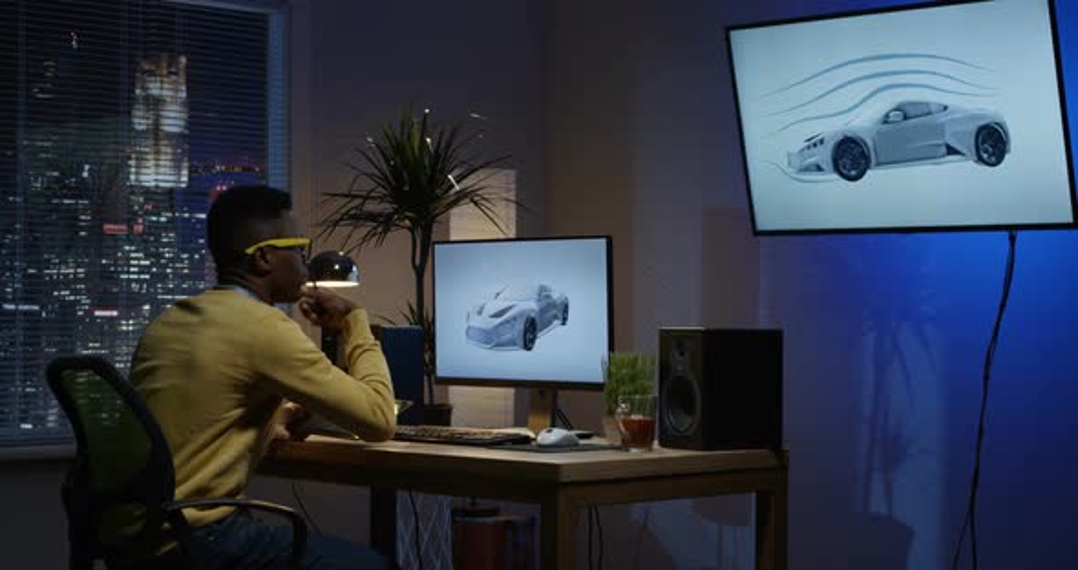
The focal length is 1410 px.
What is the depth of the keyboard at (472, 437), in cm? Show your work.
Edge pixels: (395, 433), (534, 439)
Real span ≈ 35.3 cm
Span in pixels = √((534 - 395)² + (439 - 433)²) = 139 px
Distance = focal length × real span / span in pixels = 1410 × 35.3 / 139 = 358.1 cm
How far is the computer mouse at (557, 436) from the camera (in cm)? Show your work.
Edge pixels: (535, 439), (580, 439)
Real span ≈ 10.8 cm
Span in pixels = 580 - 535 = 45 px
Distance = focal length × real span / span in pixels = 1410 × 10.8 / 45 = 338.4 cm
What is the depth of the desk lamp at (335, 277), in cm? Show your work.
Edge pixels: (332, 250), (337, 364)
Real span ≈ 31.0 cm
Span in pixels = √((337 - 332)² + (364 - 250)²) = 114 px
Distance = focal length × real span / span in pixels = 1410 × 31.0 / 114 = 383.4 cm
